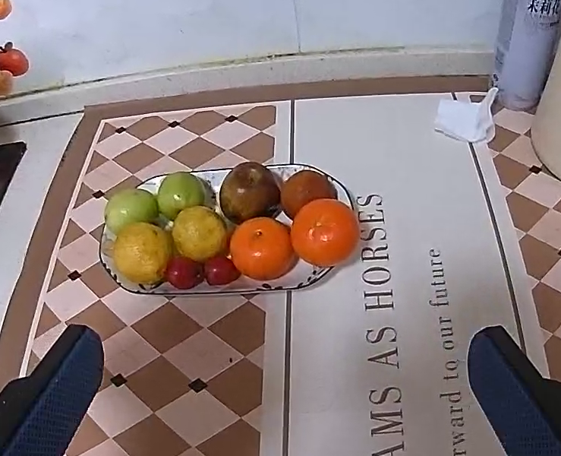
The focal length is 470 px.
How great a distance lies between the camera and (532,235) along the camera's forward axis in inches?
18.21

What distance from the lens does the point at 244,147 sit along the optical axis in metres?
0.59

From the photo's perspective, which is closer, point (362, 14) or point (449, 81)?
point (362, 14)

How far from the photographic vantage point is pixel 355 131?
58.4 centimetres

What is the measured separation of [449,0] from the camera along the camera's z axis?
1.757ft

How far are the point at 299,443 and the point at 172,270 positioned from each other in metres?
0.20

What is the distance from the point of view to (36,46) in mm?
596

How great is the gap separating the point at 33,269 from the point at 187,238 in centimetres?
22.8

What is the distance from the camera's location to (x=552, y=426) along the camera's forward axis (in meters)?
0.07

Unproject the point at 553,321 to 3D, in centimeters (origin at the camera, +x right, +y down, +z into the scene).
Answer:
(27.0, 9.6, 40.4)

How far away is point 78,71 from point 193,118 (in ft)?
0.67

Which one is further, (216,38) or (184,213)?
(216,38)

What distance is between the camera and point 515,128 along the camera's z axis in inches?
21.84

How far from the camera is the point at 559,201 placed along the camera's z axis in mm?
481

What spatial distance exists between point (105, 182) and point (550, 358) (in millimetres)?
562

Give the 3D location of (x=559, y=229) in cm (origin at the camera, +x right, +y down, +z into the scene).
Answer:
(31.4, 0.5, 46.1)

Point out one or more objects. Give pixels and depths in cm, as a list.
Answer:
- fruit plate [228, 287]: 46.1 cm

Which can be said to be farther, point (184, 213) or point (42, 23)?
point (42, 23)
